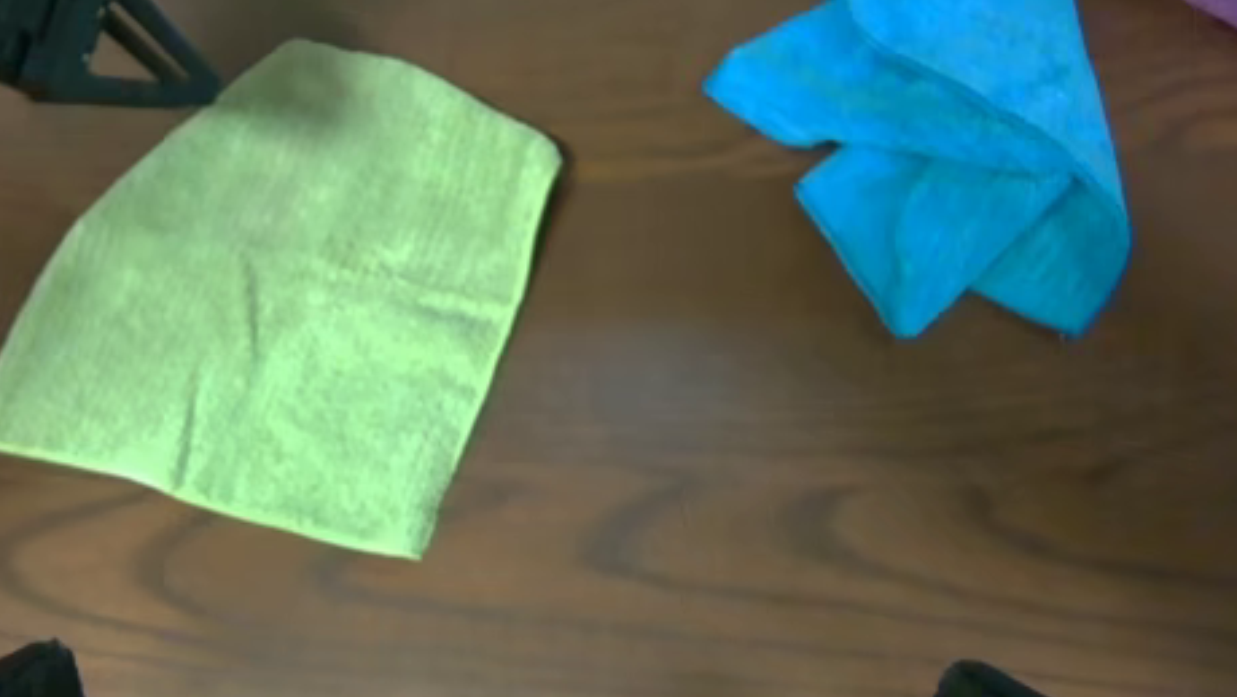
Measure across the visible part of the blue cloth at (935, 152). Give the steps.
Actual span: about 16.8 cm
Opposite edges: (829, 235), (1082, 39)
Apparent span = sqrt((1082 - 829)^2 + (235 - 39)^2) = 320 px
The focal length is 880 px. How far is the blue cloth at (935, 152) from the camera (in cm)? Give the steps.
Distance from the camera = focal length * actual span / apparent span = 880 * 16.8 / 320 = 46.2 cm
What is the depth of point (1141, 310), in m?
0.410
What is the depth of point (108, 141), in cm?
57.3
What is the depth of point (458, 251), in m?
0.487
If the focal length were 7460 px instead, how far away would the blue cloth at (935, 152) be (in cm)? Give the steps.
Distance from the camera = focal length * actual span / apparent span = 7460 * 16.8 / 320 = 391.6 cm
